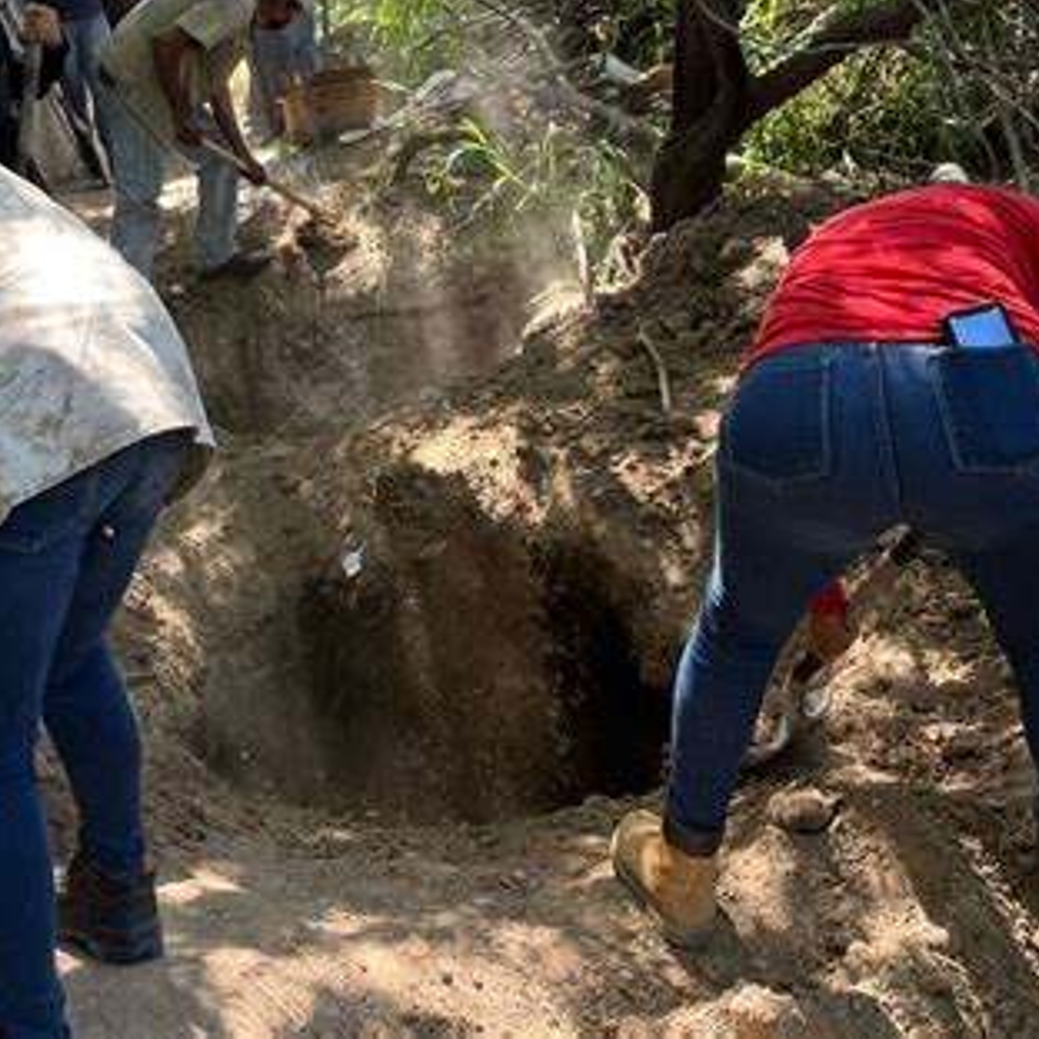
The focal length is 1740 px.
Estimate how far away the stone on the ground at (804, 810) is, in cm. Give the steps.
Endpoints: (768, 809), (839, 809)
Physical size ≈ 12.2 cm
Size in the image = 839 − 768 = 71 px
Distance from the camera = focal length × physical size ÷ size in the image = 1740 × 12.2 ÷ 71 = 299.0 cm
